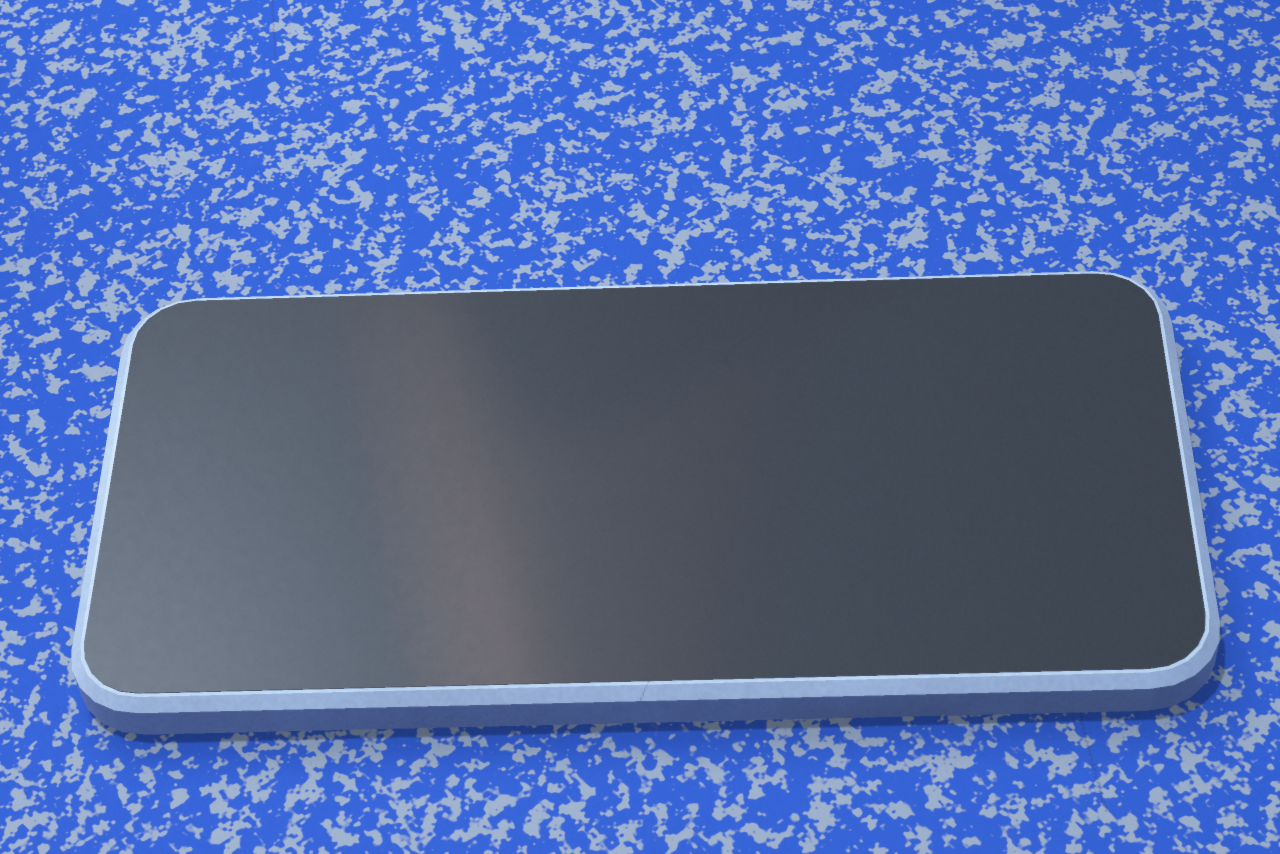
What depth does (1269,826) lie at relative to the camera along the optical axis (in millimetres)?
342

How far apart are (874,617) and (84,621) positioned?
0.104 metres

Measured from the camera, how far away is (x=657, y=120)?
42.8 cm

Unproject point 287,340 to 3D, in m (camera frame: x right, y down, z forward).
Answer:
(-0.050, -0.012, 0.391)

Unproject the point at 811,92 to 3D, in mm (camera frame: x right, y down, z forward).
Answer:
(27, -53, 430)

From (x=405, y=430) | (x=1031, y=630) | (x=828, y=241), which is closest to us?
(x=1031, y=630)

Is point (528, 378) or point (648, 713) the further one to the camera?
point (528, 378)

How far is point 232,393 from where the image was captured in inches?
15.15

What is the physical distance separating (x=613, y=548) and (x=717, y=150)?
3.33 inches

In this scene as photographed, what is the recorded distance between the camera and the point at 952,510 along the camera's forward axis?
0.365 m

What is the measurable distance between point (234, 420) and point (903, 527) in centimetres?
9.4

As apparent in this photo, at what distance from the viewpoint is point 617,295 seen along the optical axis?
0.393m

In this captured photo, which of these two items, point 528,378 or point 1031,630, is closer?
point 1031,630

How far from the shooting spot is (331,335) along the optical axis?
1.283 ft

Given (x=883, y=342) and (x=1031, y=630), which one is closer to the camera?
(x=1031, y=630)

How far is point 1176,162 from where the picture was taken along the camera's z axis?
416 mm

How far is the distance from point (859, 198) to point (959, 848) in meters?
0.114

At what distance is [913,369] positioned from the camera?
1.252 ft

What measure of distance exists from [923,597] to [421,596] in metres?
0.066

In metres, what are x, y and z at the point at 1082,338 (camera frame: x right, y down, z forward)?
(0.062, -0.012, 0.384)

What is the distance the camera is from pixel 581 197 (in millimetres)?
418

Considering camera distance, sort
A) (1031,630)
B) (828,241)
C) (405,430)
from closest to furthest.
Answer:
(1031,630) < (405,430) < (828,241)

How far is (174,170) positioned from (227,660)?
101 millimetres
